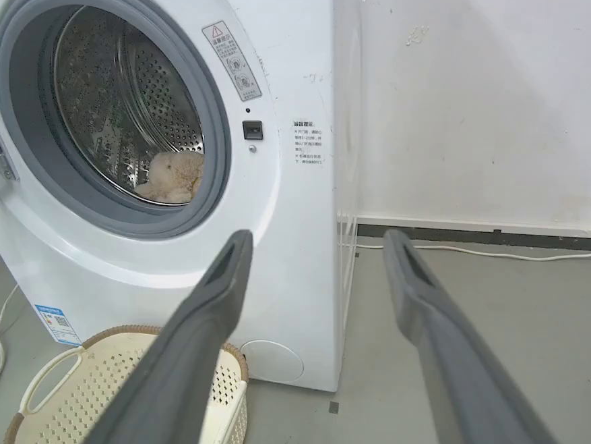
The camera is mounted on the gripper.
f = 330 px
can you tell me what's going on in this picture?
a gripper is in front of an open white front-loading washer with a fluffy pale thing in the drum and a cream basket on the floor.
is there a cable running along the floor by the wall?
yes, a white one
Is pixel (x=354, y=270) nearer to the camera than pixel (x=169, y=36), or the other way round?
pixel (x=169, y=36)
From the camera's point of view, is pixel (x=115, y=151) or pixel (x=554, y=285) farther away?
pixel (x=554, y=285)
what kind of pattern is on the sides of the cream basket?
lots of small holes
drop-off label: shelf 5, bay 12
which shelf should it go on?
it should go on shelf 5.
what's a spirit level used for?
it's used to check whether a surface is perfectly horizontal or vertical.
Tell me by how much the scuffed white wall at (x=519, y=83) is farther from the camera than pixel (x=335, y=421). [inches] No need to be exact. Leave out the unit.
6
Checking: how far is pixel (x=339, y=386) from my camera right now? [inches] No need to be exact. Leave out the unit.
24
